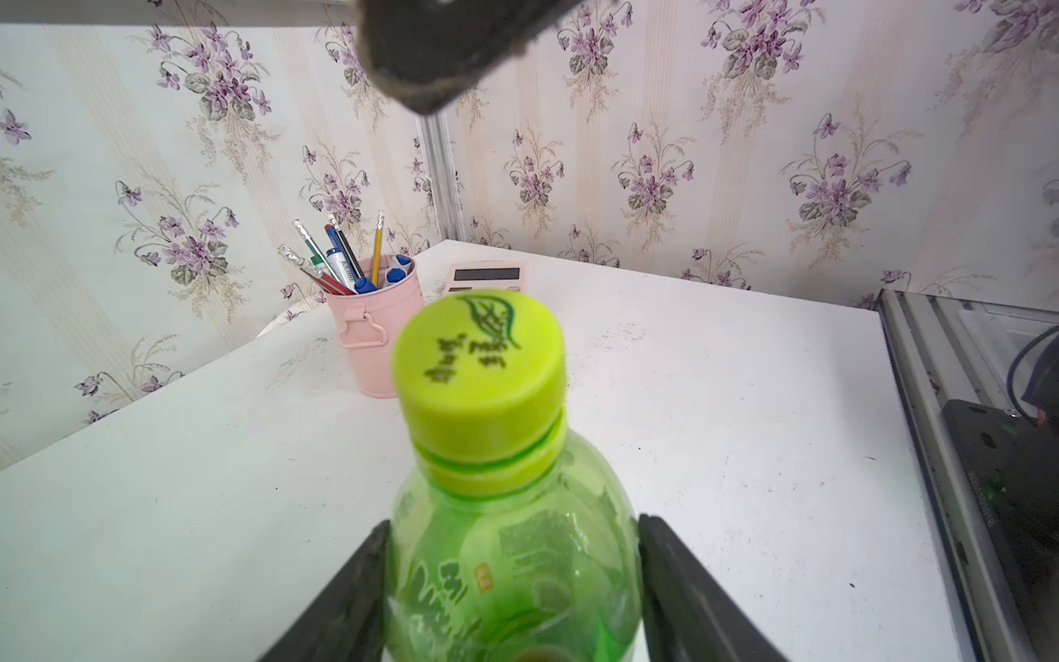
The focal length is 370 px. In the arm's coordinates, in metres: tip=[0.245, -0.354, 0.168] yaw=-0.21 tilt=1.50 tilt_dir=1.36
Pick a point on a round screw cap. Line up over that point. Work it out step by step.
Round screw cap: pixel (479, 366)
Spot straight below the gripper: (523, 536)
Offset right in the picture ≈ -0.004 m
Offset up in the picture ≈ -0.005 m, after correcting for the viewing angle (in raw pixels, the point is above the landing spot)
Picture right, in the arm's axes = (cos(yaw), sin(yaw)) = (cos(-0.21), sin(-0.21)) = (0.978, -0.208)
Picture up, in the arm's axes = (-sin(yaw), cos(yaw)) = (0.208, 0.978)
Move = offset right × picture right + offset up × picture up = -0.004 × (0.978, -0.208) + (-0.005) × (0.208, 0.978) = (-0.005, -0.004) m
Target = tip + move = (0.245, -0.354) + (-0.005, -0.004) = (0.240, -0.358) m
Length of the move = √((-0.005)² + (-0.004)²) = 0.006 m
Lined up already (within 0.02 m)? 0.006 < 0.02, so yes
